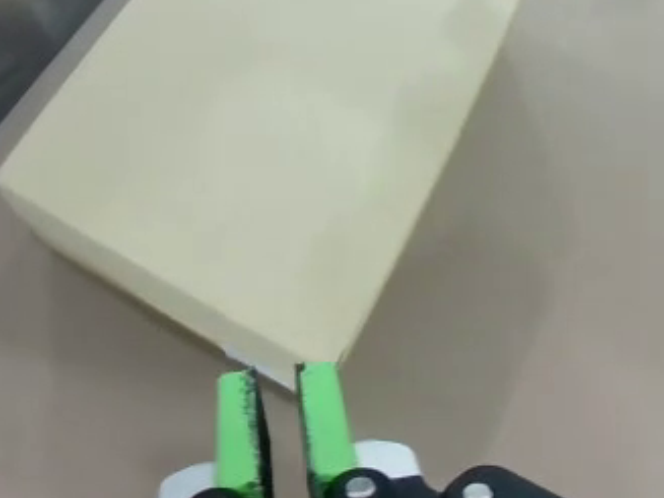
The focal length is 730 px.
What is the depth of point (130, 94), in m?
0.414
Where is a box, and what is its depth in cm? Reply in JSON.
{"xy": [277, 96], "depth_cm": 41.4}
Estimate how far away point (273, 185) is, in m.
0.391
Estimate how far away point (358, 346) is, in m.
0.479
